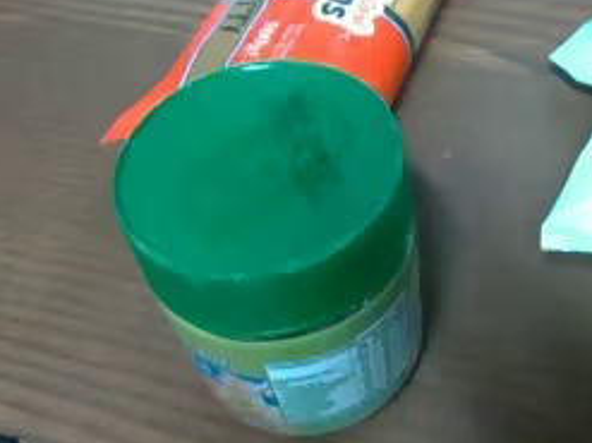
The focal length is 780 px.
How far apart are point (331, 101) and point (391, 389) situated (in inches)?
3.28

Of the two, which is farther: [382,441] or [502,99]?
[502,99]

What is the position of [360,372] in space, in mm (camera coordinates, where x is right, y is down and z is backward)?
(17, 38, -195)

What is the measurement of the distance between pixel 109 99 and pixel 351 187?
184 mm

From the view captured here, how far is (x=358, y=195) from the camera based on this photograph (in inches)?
6.53

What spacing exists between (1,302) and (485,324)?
6.18 inches

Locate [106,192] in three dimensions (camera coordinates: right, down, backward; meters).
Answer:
(-0.067, -0.011, -0.293)

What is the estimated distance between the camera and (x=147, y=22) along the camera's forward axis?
0.352 meters

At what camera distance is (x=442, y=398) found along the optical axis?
0.221 m

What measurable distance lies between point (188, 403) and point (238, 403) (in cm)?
3.4

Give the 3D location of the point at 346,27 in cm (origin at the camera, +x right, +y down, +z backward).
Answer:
(1.8, -6.8, -27.4)

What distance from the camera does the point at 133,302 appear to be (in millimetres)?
260

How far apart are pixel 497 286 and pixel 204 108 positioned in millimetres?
110

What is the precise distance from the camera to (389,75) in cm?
27.9

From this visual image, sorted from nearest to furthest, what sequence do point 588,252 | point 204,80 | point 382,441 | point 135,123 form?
point 204,80
point 382,441
point 588,252
point 135,123

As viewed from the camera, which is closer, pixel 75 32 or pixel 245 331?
pixel 245 331

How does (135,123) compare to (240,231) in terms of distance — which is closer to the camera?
(240,231)

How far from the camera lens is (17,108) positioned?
0.329 meters

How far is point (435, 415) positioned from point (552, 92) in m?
0.139

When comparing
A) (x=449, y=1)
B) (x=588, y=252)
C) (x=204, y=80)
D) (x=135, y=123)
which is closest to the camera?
(x=204, y=80)

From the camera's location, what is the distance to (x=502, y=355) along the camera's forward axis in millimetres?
225

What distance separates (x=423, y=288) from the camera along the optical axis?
244mm

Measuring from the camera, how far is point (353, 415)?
0.211 m
